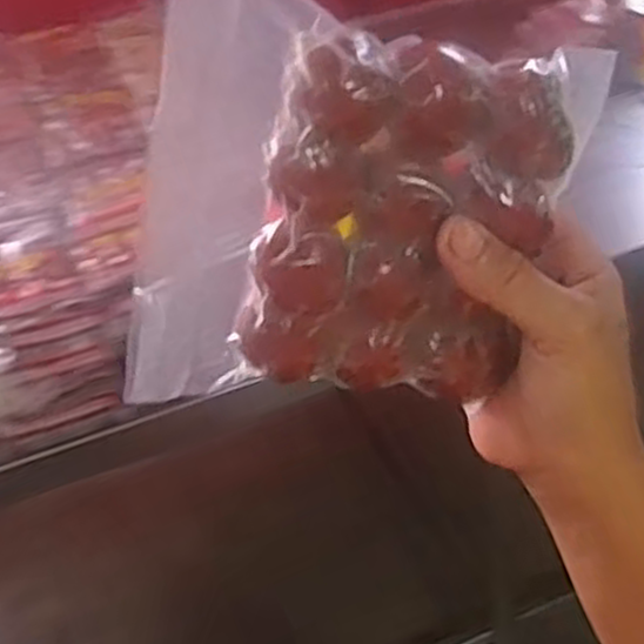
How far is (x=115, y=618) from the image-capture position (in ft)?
5.88

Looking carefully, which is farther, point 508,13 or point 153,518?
point 153,518

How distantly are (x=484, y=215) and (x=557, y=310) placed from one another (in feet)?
0.14

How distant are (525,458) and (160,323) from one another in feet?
0.47

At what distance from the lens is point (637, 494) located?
33.0 cm

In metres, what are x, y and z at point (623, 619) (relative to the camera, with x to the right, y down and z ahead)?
(0.123, 0.121, 0.352)

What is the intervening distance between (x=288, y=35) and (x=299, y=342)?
102 mm

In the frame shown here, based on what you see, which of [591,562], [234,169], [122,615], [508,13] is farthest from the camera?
[122,615]

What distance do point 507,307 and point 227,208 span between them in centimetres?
10.1

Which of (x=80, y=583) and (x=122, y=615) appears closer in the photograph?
(x=122, y=615)

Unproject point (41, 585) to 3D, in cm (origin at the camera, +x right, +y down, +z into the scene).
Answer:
(-62.0, 58.7, 203.3)

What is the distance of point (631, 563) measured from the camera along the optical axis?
34.0 centimetres

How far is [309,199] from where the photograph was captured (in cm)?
30.4

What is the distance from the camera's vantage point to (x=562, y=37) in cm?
161.0

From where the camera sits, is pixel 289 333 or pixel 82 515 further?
pixel 82 515

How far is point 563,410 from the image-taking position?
311 mm

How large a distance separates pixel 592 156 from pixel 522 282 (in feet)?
4.38

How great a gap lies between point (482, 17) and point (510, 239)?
4.523 ft

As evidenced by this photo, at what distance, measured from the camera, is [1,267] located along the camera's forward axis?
38.08 inches

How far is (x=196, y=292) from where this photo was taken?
0.32 metres

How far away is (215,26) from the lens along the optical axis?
285mm

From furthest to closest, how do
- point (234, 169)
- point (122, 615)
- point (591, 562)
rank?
point (122, 615) > point (591, 562) > point (234, 169)

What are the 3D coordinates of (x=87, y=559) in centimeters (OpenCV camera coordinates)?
(-51.8, 53.0, 202.8)
